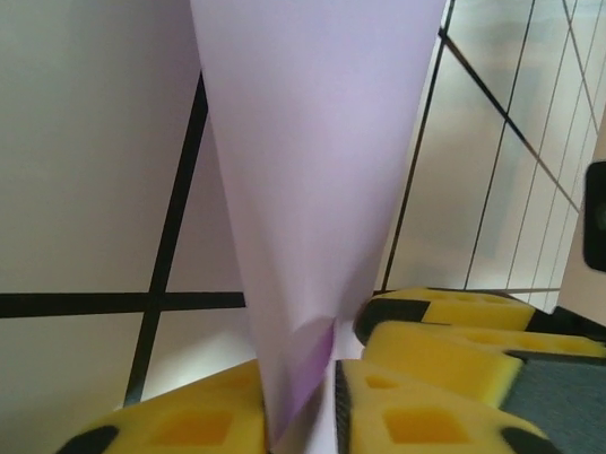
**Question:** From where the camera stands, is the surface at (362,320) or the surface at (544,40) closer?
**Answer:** The surface at (362,320), by the look of it.

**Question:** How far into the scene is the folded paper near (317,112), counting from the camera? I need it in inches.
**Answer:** 4.4 inches from the camera.

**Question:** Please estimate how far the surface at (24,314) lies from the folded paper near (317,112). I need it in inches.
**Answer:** Close to 3.0 inches.

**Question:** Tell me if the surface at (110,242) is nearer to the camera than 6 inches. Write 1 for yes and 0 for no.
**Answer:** 1

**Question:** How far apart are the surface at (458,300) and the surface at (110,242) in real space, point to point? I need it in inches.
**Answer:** Somewhere around 5.0 inches.

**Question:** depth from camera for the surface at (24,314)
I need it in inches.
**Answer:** Depth: 2.8 inches.

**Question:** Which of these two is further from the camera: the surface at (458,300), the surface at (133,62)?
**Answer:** The surface at (458,300) lies farther out.

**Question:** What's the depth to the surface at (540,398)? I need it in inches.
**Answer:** Depth: 4.1 inches.

